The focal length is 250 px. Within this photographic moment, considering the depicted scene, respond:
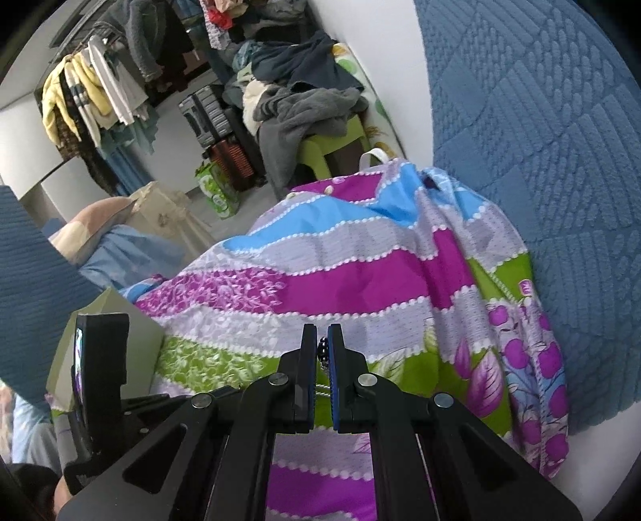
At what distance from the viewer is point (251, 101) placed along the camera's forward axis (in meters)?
1.032

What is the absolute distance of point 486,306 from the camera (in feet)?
0.523

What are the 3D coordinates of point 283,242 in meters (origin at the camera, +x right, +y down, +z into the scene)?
(-0.047, -0.033, 0.327)

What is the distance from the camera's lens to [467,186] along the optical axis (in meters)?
0.224

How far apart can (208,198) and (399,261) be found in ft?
4.750

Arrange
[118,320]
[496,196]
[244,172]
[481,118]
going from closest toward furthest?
[118,320] → [481,118] → [496,196] → [244,172]

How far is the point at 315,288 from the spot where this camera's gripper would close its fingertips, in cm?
14.0

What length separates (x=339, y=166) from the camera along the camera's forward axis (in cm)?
67.4

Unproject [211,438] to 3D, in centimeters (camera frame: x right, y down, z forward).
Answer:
(-2.9, 4.7, 5.0)

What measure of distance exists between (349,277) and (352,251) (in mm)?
33

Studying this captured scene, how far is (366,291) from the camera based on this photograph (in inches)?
9.61

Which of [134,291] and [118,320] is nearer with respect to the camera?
[118,320]

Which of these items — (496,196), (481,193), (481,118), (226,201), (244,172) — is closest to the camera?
(481,118)

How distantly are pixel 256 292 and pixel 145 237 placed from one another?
1.776 feet

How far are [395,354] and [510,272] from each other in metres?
0.118

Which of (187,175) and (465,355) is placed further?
(187,175)

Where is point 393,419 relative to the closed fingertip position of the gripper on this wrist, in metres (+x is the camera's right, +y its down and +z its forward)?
(0.019, 0.004, -0.075)

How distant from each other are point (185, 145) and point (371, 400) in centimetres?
248.3

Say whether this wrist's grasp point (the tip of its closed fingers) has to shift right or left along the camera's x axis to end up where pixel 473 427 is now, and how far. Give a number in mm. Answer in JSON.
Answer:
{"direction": "right", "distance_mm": 41}

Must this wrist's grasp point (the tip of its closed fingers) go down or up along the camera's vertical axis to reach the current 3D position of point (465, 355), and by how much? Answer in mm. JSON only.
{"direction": "down", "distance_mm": 26}

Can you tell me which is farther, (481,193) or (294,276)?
(294,276)

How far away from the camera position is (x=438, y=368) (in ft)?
0.509

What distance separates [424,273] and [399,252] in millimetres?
35

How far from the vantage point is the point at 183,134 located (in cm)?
176.4

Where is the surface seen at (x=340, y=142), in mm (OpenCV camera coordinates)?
(61, -348, 622)

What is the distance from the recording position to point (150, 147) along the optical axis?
4.428 feet

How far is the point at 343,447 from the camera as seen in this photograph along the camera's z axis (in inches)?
6.00
